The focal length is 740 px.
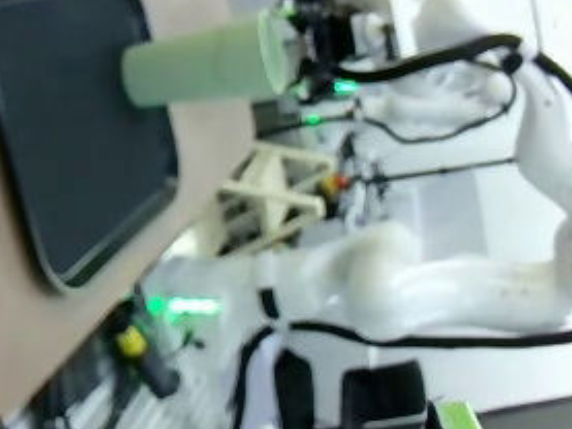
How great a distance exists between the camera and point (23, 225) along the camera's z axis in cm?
57.5

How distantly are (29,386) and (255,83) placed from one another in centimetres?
37.5

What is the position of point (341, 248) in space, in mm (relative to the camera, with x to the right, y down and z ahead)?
(90, 54, 1183)

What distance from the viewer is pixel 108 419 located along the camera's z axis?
966 mm

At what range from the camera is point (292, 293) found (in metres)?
1.151

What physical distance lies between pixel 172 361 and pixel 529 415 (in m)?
3.918

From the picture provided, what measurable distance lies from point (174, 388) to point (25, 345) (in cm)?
55.2

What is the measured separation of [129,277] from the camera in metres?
0.758

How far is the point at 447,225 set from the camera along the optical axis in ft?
9.269

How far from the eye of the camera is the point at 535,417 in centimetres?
445.6

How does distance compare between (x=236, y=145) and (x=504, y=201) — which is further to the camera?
(x=504, y=201)

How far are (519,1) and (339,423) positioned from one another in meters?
2.105

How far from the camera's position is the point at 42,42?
0.620m

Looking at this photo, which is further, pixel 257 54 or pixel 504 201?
pixel 504 201

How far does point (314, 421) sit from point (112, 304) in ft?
9.480

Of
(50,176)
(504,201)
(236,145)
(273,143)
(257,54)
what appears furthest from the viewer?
(504,201)

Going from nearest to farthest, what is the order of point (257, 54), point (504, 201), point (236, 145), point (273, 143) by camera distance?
point (257, 54), point (236, 145), point (273, 143), point (504, 201)

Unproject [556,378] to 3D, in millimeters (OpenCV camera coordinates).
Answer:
(1647, 975, 4252)

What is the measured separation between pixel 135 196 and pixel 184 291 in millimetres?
406

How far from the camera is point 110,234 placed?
2.359ft

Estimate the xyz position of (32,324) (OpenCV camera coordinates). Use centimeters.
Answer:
(-20.2, 9.0, 56.9)

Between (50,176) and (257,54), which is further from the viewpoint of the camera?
(257,54)

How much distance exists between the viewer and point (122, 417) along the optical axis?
1022 mm
